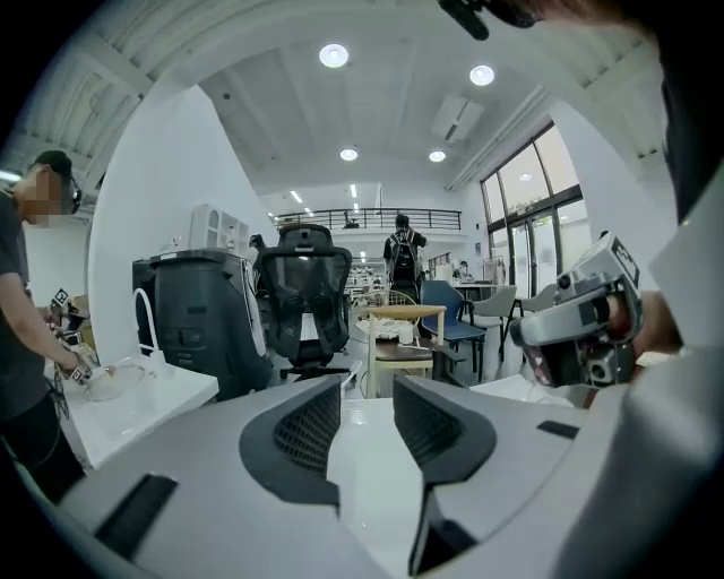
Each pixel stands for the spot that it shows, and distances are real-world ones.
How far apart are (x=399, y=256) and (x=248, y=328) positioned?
1445 millimetres

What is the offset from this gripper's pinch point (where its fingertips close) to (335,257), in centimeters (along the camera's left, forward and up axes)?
(17.3, 84.5, 25.3)

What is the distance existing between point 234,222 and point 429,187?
21.364ft

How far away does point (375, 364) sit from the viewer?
83.7 centimetres

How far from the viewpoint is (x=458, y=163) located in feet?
15.647

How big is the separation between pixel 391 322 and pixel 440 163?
655.7 centimetres

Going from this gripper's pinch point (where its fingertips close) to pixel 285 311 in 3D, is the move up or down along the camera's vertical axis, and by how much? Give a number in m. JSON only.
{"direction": "down", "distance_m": 0.061}

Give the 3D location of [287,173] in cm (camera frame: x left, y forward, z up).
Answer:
(279.6, 522.3, 435.0)

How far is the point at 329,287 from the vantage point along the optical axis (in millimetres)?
1007

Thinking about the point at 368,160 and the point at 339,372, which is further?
the point at 368,160

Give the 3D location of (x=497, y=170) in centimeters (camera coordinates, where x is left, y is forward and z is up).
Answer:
(-420.3, 393.0, 388.6)

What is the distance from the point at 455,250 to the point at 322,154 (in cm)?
604.5

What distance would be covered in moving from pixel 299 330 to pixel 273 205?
7048 millimetres

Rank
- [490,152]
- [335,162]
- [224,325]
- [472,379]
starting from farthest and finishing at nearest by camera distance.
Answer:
[335,162] > [490,152] > [472,379] > [224,325]

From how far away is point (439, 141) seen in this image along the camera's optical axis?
4.097 metres

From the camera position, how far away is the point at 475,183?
4957mm

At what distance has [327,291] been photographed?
3.316ft

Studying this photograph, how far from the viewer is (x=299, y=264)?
0.903 m

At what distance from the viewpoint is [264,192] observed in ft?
17.857

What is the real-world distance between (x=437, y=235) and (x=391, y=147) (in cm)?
348.5

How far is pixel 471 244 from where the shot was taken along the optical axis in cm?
547.4

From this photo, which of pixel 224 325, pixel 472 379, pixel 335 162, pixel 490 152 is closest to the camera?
pixel 224 325

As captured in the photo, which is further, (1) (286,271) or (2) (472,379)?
(2) (472,379)

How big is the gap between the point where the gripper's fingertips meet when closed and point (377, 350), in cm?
89.5

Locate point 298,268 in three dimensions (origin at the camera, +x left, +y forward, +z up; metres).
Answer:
(0.368, 0.909, 0.132)

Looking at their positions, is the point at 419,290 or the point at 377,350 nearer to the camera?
the point at 377,350

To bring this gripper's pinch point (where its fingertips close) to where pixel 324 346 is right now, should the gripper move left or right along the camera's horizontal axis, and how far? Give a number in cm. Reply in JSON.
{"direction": "left", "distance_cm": 24.4}
